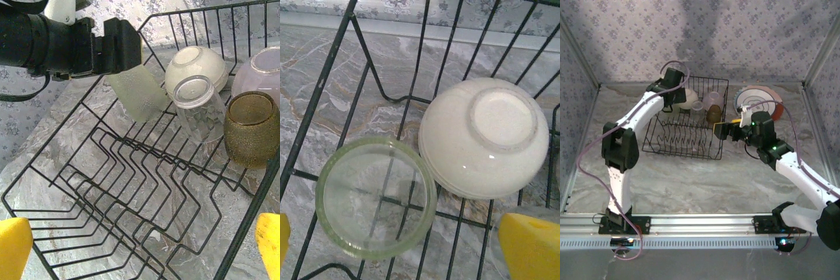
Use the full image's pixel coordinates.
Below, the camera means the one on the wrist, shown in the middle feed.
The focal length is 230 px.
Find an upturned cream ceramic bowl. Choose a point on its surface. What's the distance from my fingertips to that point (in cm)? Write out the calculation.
Where the fingertips would meet: pixel (393, 226), depth ≈ 9.3 cm
Upturned cream ceramic bowl: pixel (484, 137), depth ≈ 16.6 cm
Forward = object depth − fingertip depth = 16.6 − 9.3 = 7.3 cm
Right of the fingertips ≈ 6.7 cm
Down from the fingertips ≈ -3.7 cm
Straight-line distance = √(forward² + right² + down²) = √(7.3² + 6.7² + (-3.7)²) = 10.6 cm
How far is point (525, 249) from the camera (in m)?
0.08
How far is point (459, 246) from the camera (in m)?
0.23
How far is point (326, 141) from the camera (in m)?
0.26
